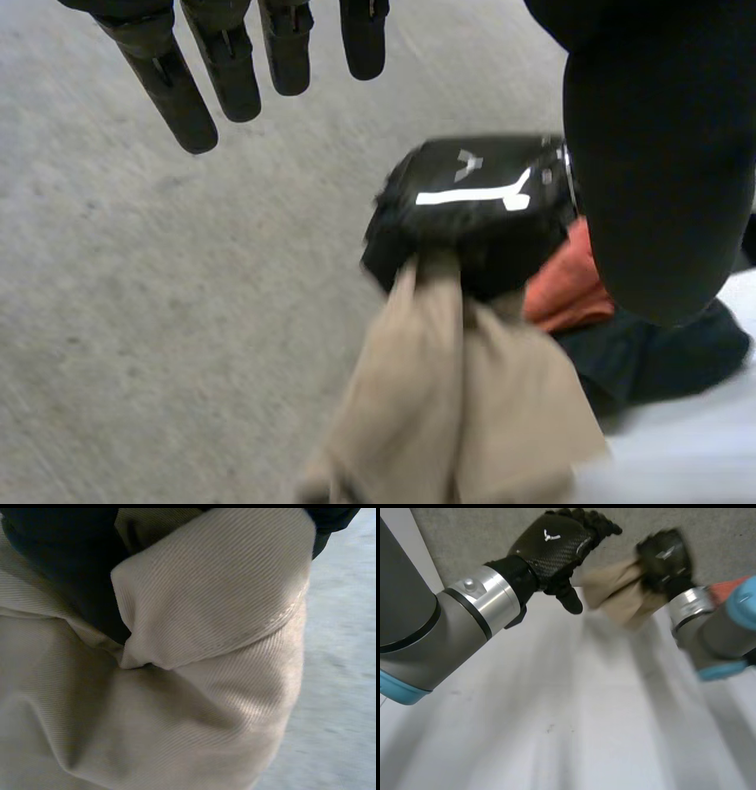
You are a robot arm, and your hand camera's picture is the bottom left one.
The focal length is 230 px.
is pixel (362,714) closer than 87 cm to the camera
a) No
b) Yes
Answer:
b
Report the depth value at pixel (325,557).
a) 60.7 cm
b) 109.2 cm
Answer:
a
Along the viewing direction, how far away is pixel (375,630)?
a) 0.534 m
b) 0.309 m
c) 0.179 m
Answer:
a
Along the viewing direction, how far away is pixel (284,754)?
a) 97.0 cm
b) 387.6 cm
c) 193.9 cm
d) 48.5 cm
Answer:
d
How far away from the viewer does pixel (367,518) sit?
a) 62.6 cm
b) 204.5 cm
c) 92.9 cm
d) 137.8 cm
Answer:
a
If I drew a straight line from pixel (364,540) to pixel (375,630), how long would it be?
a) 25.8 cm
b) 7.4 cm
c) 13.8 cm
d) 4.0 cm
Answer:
a
